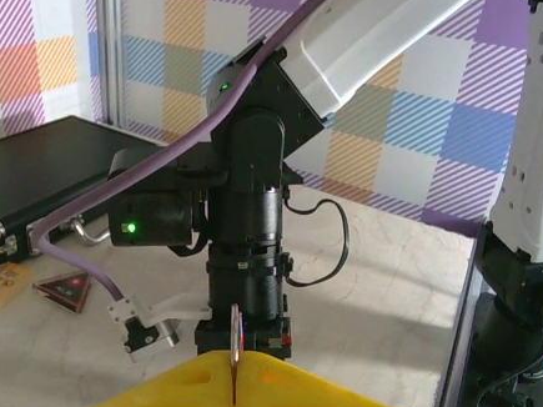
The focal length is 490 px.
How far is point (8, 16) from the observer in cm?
74.1

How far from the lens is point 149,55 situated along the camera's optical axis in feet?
3.09

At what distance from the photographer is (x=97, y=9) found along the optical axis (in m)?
0.91

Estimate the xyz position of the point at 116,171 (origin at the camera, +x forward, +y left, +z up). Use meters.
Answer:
(0.323, 0.104, 0.021)

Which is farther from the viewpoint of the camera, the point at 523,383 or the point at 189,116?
the point at 189,116

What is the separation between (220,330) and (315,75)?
17.9cm

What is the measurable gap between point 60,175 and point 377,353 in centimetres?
43.0

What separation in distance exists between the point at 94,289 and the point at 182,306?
8.28 inches

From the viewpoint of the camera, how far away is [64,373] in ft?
1.39

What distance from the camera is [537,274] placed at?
1.358ft

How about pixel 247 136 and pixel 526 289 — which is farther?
pixel 526 289

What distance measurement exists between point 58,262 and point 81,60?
515mm

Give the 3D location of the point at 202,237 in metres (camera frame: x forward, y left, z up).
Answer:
(0.346, 0.049, -0.024)

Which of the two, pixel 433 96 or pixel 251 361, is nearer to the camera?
pixel 251 361

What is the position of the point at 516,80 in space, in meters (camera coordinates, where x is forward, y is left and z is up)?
(0.697, -0.335, 0.169)

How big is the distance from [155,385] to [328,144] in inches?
31.29

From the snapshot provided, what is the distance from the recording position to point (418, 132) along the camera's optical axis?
30.71 inches

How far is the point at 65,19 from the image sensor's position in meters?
0.85

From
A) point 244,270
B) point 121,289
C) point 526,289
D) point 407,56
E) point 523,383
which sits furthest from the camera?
point 407,56

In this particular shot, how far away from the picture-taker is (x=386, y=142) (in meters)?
0.81

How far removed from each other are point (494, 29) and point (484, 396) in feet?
1.58

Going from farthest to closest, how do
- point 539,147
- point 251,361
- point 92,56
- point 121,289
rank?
point 92,56 → point 121,289 → point 539,147 → point 251,361

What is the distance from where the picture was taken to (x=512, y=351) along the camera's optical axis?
0.46m
